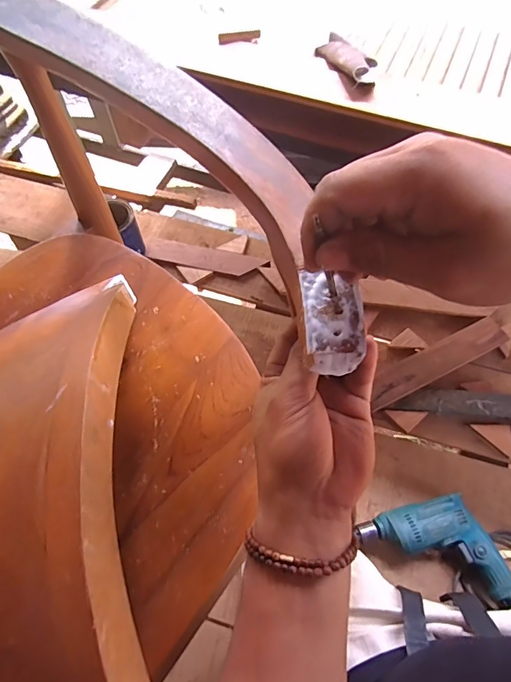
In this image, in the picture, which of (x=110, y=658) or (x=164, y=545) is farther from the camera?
(x=164, y=545)

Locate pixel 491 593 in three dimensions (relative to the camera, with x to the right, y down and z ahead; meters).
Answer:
(0.386, 0.413, 0.706)

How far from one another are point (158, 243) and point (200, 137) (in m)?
0.82

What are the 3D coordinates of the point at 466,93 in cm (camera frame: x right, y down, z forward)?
(28.5, -33.4, 58.3)

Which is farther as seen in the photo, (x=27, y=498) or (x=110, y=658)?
(x=27, y=498)

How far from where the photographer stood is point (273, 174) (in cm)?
28.1

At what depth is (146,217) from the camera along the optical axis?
1128mm

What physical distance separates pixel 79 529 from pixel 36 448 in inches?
2.66

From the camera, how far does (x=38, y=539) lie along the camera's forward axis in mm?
263

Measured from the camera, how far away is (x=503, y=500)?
792mm

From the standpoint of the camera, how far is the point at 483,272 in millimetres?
182

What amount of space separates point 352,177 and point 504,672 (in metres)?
0.35

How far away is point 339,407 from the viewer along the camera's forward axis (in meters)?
0.29

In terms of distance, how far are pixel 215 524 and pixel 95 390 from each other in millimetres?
166

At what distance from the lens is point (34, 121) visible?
4.117ft

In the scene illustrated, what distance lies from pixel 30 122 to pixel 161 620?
1.36 meters

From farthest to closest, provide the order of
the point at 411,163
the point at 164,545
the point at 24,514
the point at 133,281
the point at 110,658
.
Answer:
the point at 133,281 → the point at 164,545 → the point at 24,514 → the point at 110,658 → the point at 411,163

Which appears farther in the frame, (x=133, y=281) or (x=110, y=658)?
(x=133, y=281)

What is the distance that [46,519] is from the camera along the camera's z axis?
0.27 m

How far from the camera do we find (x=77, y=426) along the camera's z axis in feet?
0.95

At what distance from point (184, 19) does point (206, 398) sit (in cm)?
61.5

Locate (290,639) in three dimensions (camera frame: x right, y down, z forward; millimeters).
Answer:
(21, 176, 255)

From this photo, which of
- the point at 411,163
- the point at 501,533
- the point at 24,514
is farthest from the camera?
the point at 501,533
